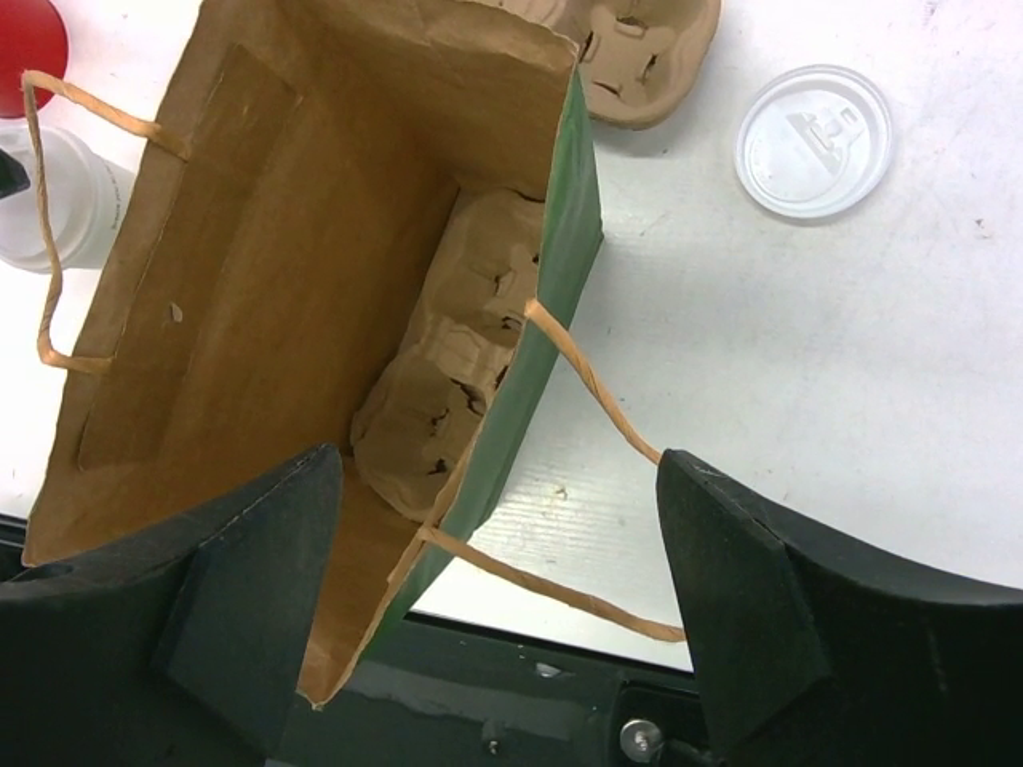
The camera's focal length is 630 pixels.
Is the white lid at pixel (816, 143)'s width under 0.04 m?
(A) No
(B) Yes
A

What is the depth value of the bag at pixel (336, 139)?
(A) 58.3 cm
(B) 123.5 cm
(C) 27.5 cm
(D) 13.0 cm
C

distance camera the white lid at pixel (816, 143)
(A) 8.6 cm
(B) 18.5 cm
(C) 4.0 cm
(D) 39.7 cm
D

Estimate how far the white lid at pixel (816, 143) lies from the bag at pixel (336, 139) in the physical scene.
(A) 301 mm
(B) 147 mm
A

